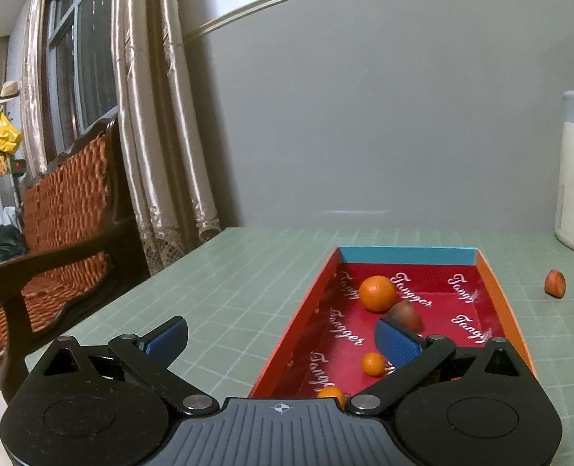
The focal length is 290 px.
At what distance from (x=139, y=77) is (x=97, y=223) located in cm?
44.2

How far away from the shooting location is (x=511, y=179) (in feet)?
1.36

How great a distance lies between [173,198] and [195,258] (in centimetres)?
22.7

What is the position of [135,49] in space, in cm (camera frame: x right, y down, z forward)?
(-36.0, -45.1, 51.5)

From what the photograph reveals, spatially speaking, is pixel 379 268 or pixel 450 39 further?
pixel 450 39

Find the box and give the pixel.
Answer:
(407, 255)

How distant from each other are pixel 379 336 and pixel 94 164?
0.92m

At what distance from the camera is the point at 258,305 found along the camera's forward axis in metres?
0.34

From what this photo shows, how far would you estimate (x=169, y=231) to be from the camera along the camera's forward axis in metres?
0.65

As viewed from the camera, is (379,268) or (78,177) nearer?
(379,268)

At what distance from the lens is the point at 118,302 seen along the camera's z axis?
0.37 m

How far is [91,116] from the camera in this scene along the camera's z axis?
1.13 m

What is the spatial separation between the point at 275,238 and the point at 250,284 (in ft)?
0.59

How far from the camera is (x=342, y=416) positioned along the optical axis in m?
0.05

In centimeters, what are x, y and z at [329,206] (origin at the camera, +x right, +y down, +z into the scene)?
(9.1, -5.7, 61.4)

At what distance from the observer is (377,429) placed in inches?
1.90

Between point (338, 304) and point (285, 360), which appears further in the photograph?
point (338, 304)

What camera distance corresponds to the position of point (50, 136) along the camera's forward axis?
51.17 inches

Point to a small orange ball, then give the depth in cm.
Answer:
(373, 364), 19.6 cm
